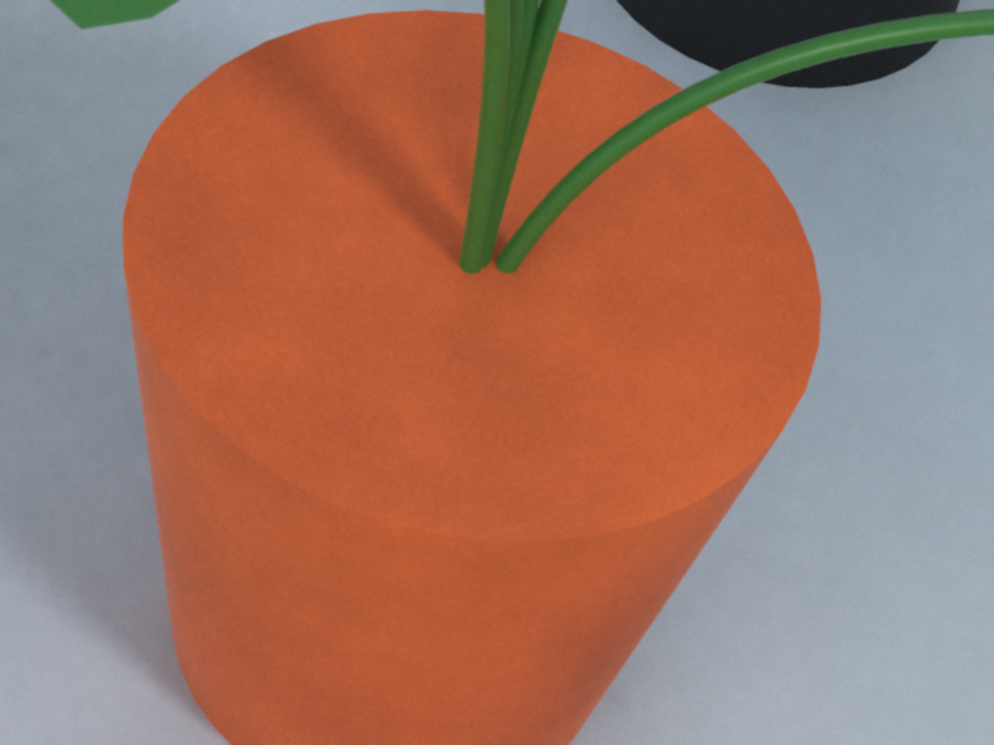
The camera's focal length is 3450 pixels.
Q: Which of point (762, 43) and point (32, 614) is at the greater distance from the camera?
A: Point (762, 43) is further.
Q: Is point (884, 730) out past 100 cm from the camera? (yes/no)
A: no
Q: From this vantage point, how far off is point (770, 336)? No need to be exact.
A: Approximately 57 cm.
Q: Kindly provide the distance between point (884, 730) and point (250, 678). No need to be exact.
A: Looks like 13 cm.
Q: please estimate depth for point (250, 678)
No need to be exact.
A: 60 cm.
